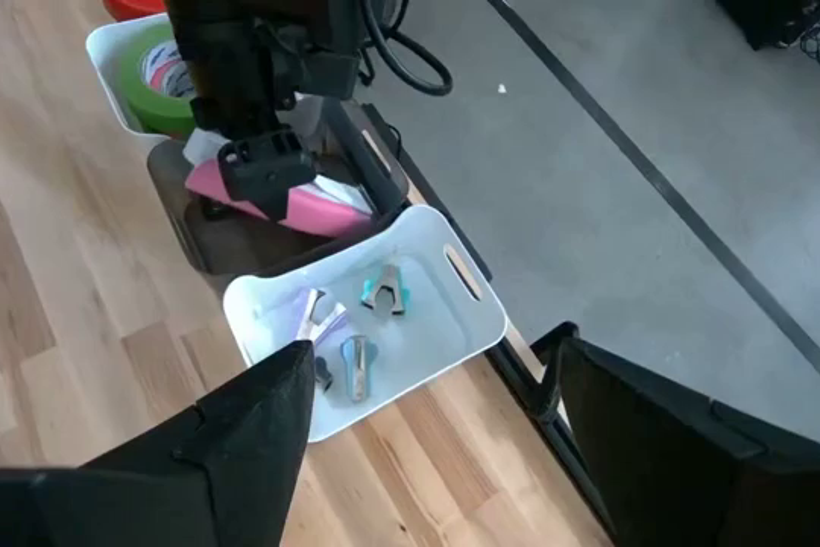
| fingertip offset to the green tape | Left by 22 centimetres / up by 4 centimetres / forward by 36 centimetres. |
